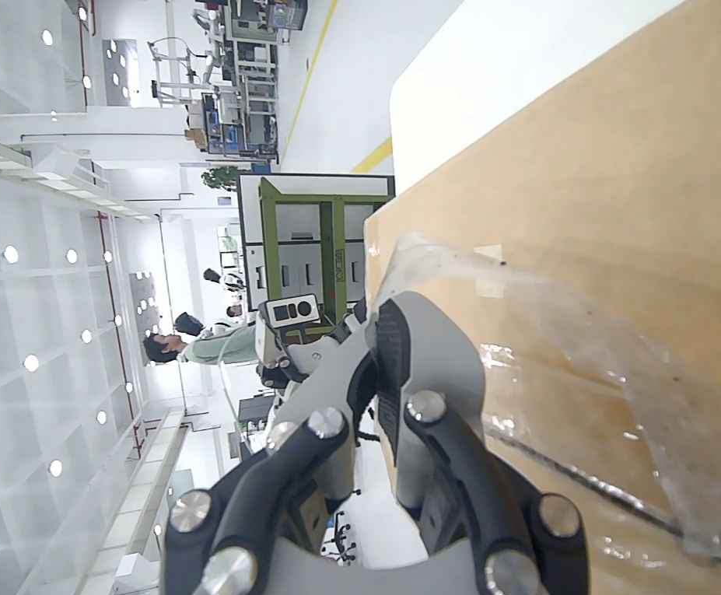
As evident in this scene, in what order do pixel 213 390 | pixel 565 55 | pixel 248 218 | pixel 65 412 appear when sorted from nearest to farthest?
pixel 565 55 < pixel 248 218 < pixel 65 412 < pixel 213 390

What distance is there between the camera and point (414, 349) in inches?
3.76

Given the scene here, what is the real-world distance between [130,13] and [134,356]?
5724 millimetres

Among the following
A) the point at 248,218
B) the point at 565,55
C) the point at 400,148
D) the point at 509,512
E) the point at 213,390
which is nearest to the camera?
the point at 509,512

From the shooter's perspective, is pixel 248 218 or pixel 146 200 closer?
pixel 248 218

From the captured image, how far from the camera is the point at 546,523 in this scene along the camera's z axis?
6.0 centimetres

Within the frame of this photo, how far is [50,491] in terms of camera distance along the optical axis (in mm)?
4610

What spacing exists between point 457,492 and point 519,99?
1.203 ft

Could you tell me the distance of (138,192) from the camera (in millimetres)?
6698

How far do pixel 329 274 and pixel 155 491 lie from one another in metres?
6.230

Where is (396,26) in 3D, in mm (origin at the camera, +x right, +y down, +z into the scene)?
(196, -1573, 2177)

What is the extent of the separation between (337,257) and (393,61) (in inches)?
50.51

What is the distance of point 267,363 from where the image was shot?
324mm

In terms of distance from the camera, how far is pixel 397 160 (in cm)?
61.4

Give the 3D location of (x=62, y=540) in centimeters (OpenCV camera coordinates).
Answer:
(-399.9, 323.2, 464.1)

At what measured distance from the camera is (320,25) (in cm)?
356.8

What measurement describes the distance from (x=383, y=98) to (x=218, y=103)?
4.811 m

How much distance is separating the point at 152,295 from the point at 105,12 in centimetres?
466.3

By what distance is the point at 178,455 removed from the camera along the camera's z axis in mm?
6454

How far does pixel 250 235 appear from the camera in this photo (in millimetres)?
2017

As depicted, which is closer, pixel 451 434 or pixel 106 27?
pixel 451 434

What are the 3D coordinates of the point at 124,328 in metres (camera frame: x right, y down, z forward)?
(-4.252, 0.575, 6.735)

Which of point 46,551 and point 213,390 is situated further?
point 213,390
